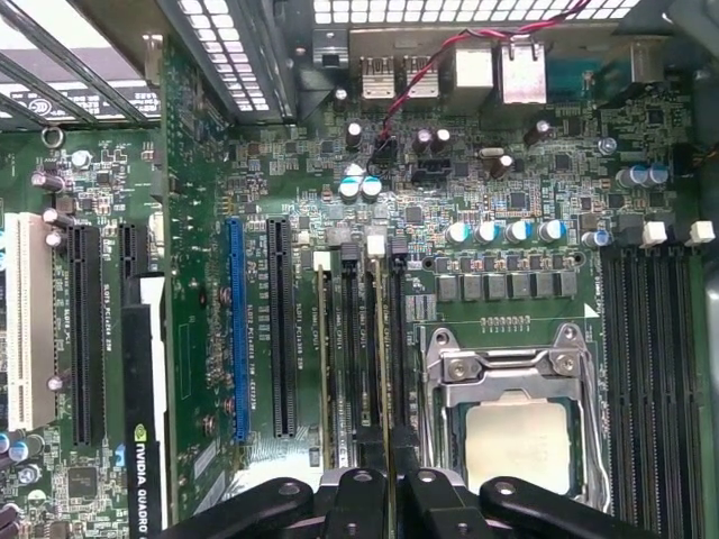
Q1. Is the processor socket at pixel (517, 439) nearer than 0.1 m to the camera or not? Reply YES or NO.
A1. NO

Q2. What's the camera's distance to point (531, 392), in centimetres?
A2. 18.6 cm

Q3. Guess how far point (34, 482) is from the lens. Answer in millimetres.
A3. 184 mm

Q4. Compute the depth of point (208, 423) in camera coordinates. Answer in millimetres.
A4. 142 mm

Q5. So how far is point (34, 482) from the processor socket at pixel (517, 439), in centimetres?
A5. 20.3 cm

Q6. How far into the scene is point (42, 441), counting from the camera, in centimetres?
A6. 18.4 cm

